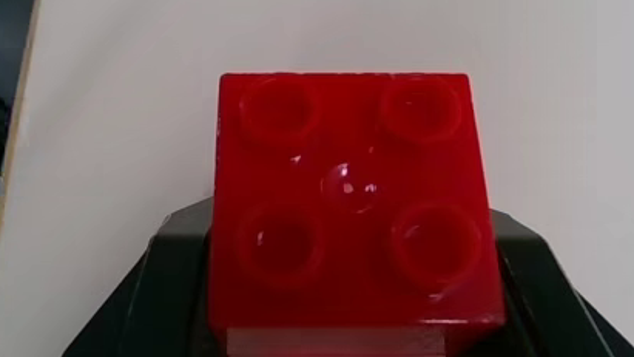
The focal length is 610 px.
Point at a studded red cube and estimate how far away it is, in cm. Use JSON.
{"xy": [354, 248], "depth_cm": 6.8}
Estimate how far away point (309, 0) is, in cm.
14.0
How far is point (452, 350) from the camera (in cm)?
7.6
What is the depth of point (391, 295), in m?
0.066
